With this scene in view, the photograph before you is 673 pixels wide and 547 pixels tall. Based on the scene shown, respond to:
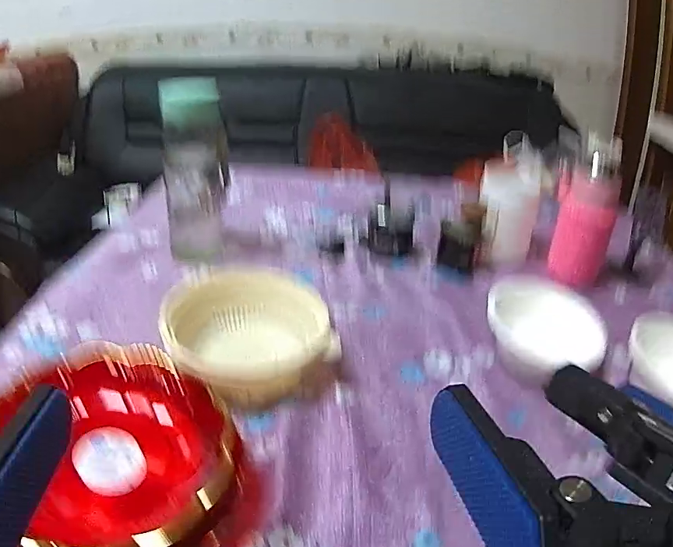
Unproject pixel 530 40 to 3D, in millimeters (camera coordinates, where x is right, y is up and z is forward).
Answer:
(827, 917, 1671)

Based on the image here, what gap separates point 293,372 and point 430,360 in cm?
14.1

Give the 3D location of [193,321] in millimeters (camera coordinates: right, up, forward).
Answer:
(-132, -45, 431)

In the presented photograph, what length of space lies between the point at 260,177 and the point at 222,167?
0.27 metres

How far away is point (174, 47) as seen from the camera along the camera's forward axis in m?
1.67

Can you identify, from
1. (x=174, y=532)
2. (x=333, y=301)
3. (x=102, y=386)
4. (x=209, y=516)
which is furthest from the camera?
(x=333, y=301)

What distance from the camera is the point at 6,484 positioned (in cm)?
6.9

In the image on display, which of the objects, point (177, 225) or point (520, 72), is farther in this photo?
point (520, 72)

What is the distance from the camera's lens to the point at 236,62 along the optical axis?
1.65m

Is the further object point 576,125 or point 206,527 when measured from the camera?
point 576,125

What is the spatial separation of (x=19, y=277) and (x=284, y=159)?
3.078ft

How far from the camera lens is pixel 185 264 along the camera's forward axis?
55.4 cm

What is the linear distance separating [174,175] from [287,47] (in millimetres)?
1402

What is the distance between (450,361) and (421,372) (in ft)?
0.12

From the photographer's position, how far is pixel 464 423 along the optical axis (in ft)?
0.34

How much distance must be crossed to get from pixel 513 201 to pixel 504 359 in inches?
9.01

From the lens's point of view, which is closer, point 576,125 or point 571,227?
point 571,227

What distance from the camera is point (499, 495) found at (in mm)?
85

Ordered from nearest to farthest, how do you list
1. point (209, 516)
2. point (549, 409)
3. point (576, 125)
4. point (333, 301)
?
1. point (209, 516)
2. point (549, 409)
3. point (333, 301)
4. point (576, 125)

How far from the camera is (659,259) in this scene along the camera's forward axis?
0.67m

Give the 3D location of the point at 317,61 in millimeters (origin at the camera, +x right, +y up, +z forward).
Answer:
(-52, 806, 1706)

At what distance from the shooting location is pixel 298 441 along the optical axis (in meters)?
0.35

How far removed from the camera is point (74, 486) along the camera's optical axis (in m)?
0.24
